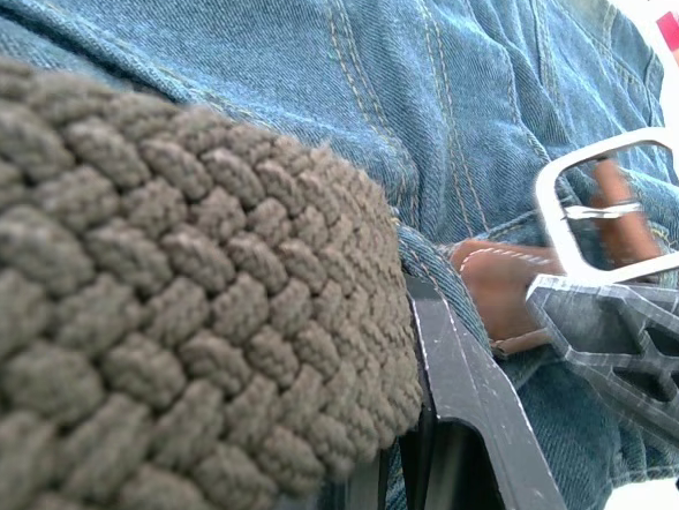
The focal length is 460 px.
| the surface at x=576, y=157 depth from viewpoint | 15.2 centimeters |
| line length the surface at x=155, y=105 to the surface at x=264, y=68 | 7.5 centimeters |
| further back: the surface at x=264, y=68 or the surface at x=155, y=105 | the surface at x=264, y=68 |
